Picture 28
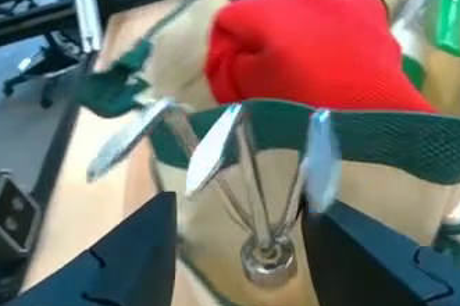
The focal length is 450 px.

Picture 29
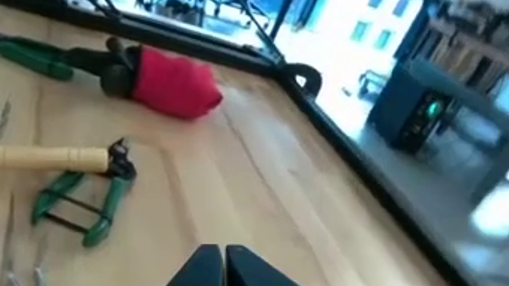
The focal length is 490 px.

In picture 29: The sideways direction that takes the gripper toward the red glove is left.
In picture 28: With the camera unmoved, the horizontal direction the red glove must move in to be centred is left.
